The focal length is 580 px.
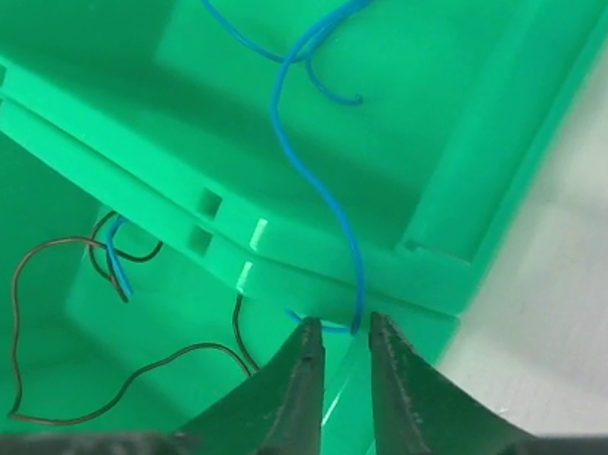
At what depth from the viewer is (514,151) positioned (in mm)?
155

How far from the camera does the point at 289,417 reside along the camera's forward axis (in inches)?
3.26

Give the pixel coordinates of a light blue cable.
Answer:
(296, 55)

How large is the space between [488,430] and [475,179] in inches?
3.50

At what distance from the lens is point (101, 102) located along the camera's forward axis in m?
0.18

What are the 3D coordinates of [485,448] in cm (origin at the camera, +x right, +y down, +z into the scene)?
(2.2, 2.7, 6.7)

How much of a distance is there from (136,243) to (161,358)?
51 mm

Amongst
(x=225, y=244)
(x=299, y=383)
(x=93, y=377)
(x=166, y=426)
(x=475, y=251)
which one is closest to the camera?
(x=299, y=383)

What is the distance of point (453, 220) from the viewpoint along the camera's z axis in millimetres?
152

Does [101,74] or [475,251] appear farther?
[101,74]

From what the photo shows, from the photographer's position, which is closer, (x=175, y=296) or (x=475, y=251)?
(x=475, y=251)

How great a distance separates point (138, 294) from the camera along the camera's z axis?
0.846ft

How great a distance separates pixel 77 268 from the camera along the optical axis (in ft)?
0.91

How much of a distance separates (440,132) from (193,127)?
3.41 inches

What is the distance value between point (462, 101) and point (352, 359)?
0.306 ft

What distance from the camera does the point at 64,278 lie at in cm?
27.5

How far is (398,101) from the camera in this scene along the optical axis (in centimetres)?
19.9

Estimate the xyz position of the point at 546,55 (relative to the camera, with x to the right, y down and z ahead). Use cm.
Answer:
(6.2, -4.4, 14.5)
